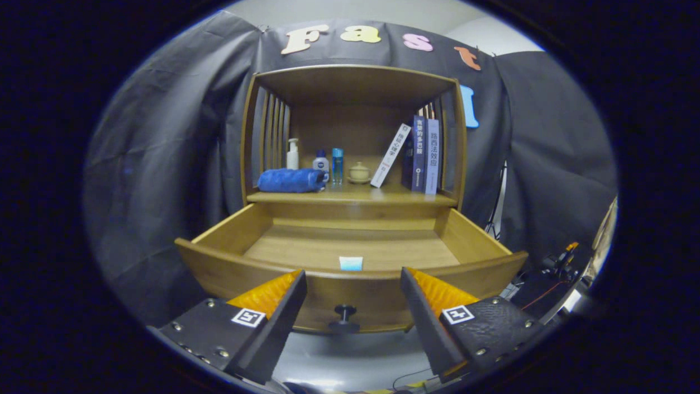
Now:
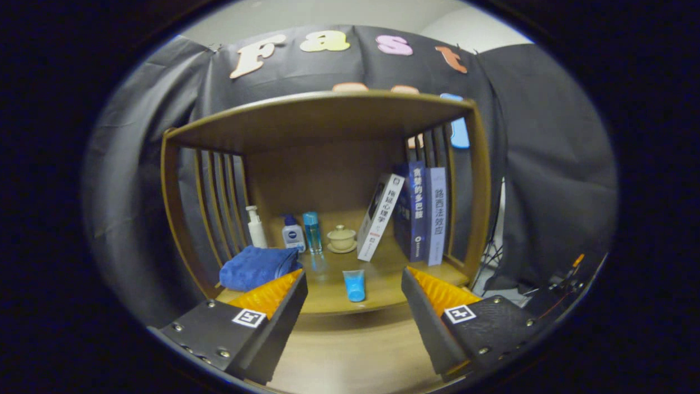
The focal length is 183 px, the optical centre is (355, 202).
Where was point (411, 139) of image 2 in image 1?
[421, 109]
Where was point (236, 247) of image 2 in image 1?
[274, 167]
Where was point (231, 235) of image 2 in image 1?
[273, 156]
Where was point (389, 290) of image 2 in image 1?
[391, 196]
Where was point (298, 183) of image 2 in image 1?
[331, 131]
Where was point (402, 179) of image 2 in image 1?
[409, 128]
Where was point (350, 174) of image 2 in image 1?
[372, 129]
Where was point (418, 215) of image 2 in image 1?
[418, 151]
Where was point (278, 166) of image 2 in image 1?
[317, 118]
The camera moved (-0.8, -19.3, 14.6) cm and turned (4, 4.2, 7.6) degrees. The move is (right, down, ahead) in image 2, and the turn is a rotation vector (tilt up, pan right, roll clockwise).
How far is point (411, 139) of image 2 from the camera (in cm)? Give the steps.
Match in image 1: (421, 109)
Lens distortion: too large to triangulate
Depth: about 54.5 cm
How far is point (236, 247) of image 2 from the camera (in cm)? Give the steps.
Match in image 1: (274, 167)
Lens distortion: too large to triangulate
Depth: about 39.6 cm
